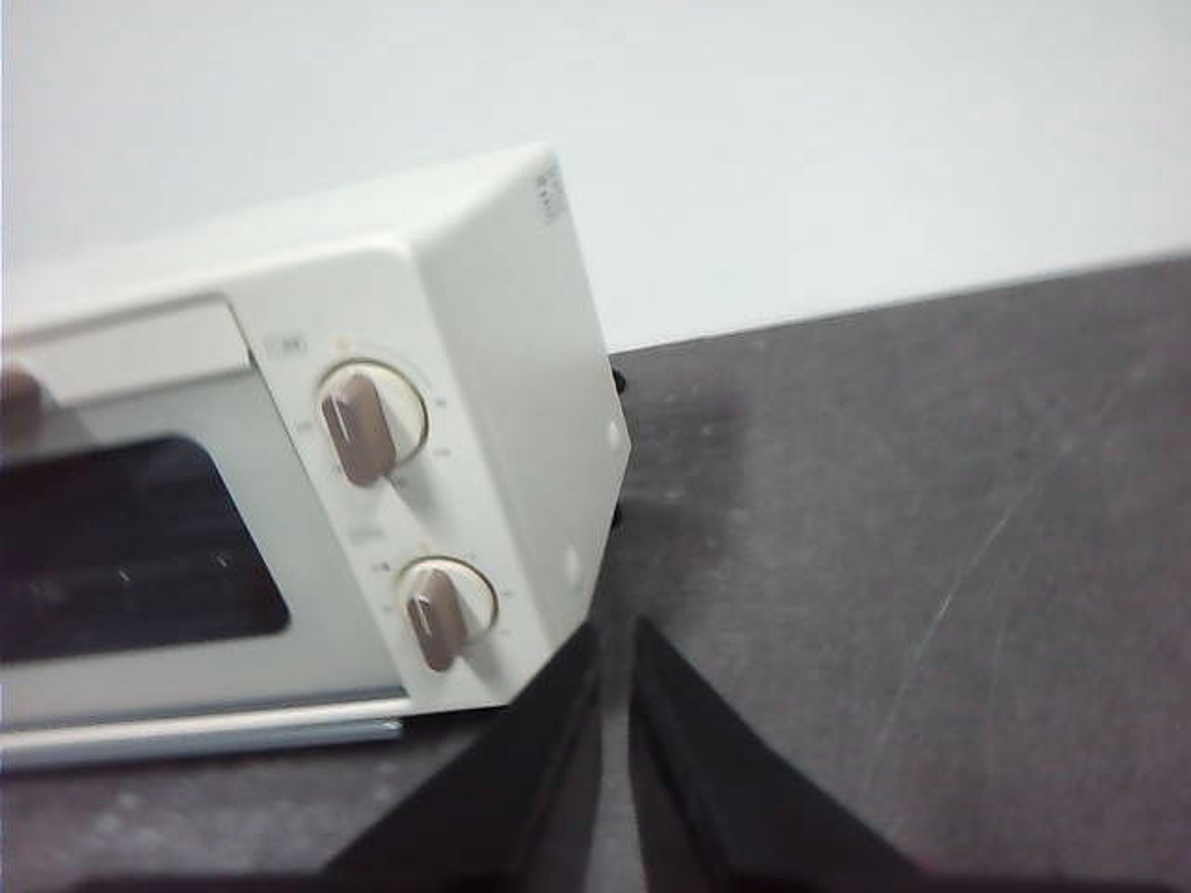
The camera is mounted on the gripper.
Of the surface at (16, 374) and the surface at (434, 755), the surface at (16, 374) is higher.
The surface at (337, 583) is 4 in above the table.
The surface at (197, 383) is 7 in above the table.
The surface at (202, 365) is 7 in above the table.
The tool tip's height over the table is 6 in.
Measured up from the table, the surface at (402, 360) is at 7 in.
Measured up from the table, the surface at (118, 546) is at 5 in.
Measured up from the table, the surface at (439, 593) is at 3 in.
